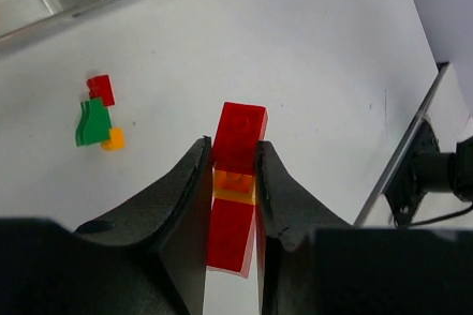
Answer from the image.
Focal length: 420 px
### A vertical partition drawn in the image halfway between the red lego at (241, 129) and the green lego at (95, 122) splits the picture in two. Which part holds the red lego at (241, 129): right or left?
Right

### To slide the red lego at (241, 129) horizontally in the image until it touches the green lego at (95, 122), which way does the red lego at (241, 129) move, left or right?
Left

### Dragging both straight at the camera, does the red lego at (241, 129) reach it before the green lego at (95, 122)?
Yes

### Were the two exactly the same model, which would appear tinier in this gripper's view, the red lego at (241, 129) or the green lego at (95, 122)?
The green lego

